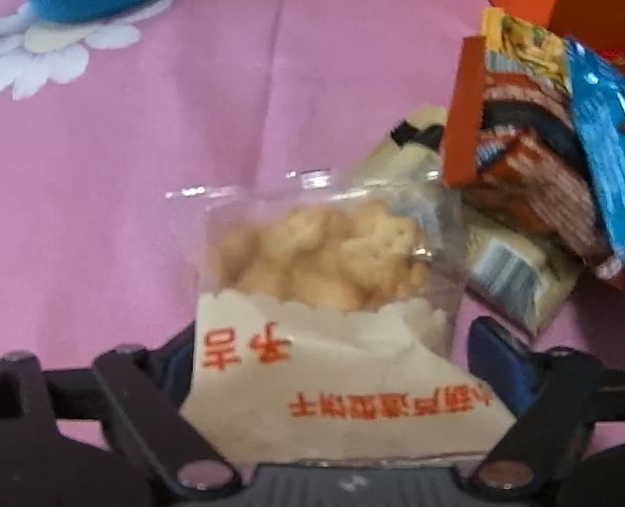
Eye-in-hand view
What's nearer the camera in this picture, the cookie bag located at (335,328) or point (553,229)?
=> The cookie bag located at (335,328)
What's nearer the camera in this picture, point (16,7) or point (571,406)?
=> Point (571,406)
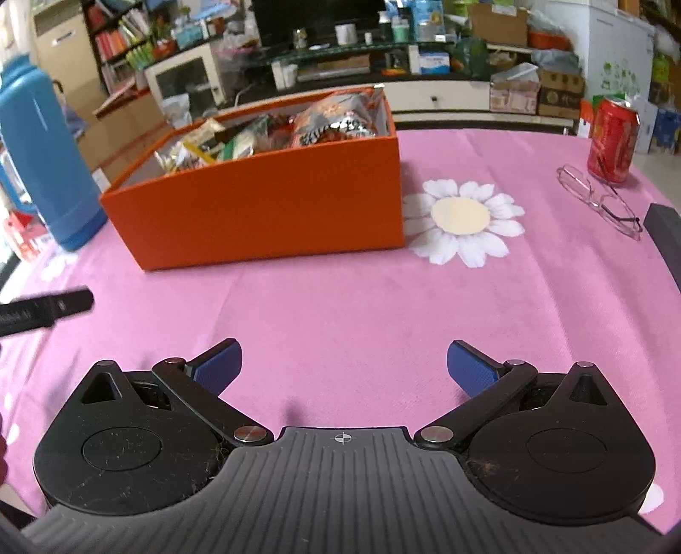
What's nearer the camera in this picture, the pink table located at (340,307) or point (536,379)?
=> Point (536,379)
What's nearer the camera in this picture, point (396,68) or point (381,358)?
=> Point (381,358)
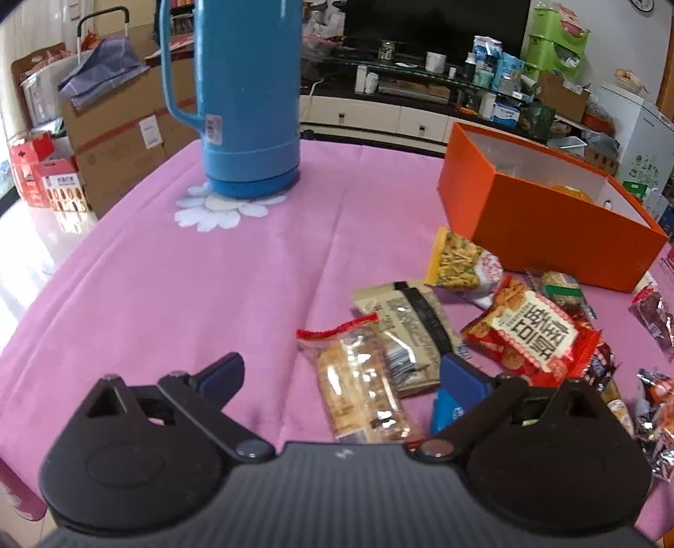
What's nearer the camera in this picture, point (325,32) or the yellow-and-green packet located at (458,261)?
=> The yellow-and-green packet located at (458,261)
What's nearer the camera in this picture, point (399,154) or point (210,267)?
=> Point (210,267)
